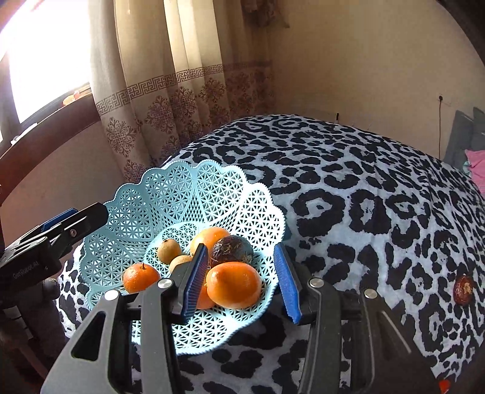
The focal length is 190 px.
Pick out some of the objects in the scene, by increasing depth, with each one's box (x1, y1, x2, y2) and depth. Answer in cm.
- orange tangerine: [122, 263, 160, 293]; 14.7 cm
- dark purple passion fruit: [209, 235, 253, 267]; 15.2 cm
- orange tangerine: [190, 227, 230, 257]; 17.2 cm

